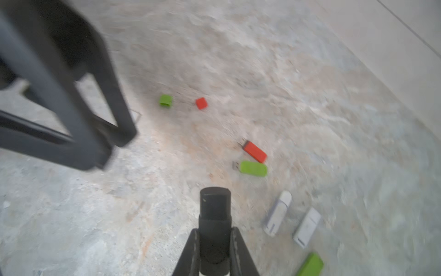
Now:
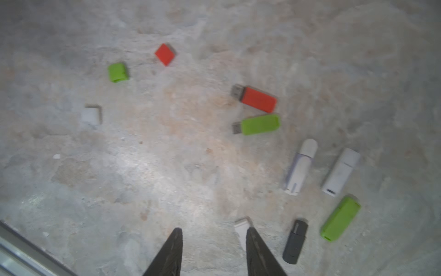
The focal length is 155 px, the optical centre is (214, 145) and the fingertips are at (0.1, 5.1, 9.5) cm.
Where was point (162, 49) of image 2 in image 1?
[200, 100]
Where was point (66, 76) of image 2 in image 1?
[127, 88]
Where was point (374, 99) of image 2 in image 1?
[327, 179]
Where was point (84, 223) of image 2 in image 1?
[60, 206]
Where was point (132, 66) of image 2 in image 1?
[176, 101]
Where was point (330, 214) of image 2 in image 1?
[299, 267]
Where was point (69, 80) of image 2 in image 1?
[127, 90]
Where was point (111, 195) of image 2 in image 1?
[108, 185]
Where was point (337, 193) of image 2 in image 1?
[305, 245]
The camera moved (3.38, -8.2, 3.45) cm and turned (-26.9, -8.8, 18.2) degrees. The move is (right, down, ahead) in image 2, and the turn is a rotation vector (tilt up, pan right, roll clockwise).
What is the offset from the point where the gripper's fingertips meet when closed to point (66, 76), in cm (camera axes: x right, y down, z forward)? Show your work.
Same point in image 1: (127, 88)
Lens distortion: small
Corrected for the turn = (127, 88) rotated by (26.9, 8.8, -18.2) degrees = (109, 30)
Parallax in y = 30 − 76 = -46 px
Pixels from centre = 30 − 145 = -115 px
Depth = (focal length × move down − pixels from centre × move ahead) ÷ parallax = (155 × (-8.2) − (-115) × 3.45) ÷ (-46) = (-1271 − (-396.75)) ÷ (-46) = -874.25 ÷ (-46) = 19.0 cm
Right of the camera ≈ -18.1 cm
Down from the camera ≈ -8.0 cm
From the fingertips = (right, down, depth) − fingertips = (-18.1, -8.0, 19.0) − (0.1, 5.1, 9.5) = (-18.2, -13.1, 9.5) cm
If I closed now, would that point be between the fingertips? no
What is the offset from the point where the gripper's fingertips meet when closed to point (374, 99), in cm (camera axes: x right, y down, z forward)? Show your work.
Same point in image 1: (327, 179)
Lens distortion: small, but non-square pixels can throw off triangulation
Depth ≈ 18.5 cm
Right of the camera ≈ 19.2 cm
Down from the camera ≈ -5.2 cm
From the fingertips = (right, down, depth) − fingertips = (19.2, -5.2, 18.5) − (0.1, 5.1, 9.5) = (19.1, -10.3, 9.0) cm
If I closed now, would that point be between the fingertips? no
